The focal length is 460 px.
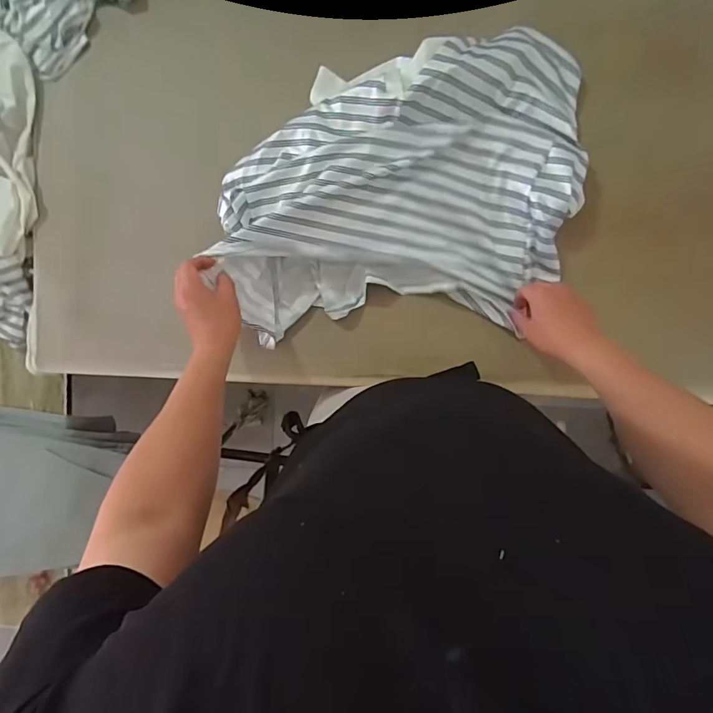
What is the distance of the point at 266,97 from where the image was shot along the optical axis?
33.70 inches

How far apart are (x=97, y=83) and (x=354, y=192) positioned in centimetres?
47.6

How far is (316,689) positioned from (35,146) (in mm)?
883

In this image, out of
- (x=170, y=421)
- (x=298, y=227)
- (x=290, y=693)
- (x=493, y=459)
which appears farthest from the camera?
(x=298, y=227)

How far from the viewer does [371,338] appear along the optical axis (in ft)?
2.356

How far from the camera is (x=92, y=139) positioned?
0.764m

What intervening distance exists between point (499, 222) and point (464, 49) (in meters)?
0.233

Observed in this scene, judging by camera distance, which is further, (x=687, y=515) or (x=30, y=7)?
(x=30, y=7)

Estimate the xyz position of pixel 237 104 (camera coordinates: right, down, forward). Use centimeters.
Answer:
(-21.8, -46.4, 83.9)

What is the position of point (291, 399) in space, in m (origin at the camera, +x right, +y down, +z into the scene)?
(-0.206, 0.137, 1.443)

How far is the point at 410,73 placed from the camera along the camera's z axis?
625 millimetres

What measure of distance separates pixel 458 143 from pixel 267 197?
28.5cm

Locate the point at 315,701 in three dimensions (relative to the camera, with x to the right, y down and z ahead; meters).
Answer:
(-0.015, 0.124, 0.164)

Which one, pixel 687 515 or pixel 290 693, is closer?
pixel 290 693

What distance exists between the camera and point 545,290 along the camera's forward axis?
605 mm

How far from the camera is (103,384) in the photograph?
3.054ft

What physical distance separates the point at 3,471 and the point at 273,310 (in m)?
0.560

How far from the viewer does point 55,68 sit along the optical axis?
0.712 meters

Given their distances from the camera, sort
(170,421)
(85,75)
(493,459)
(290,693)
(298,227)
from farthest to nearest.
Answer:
(85,75), (298,227), (170,421), (493,459), (290,693)

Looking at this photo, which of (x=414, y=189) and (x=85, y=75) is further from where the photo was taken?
(x=85, y=75)

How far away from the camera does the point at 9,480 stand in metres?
0.781

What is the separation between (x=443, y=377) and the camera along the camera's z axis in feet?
1.725

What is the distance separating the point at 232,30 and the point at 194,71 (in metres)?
0.094
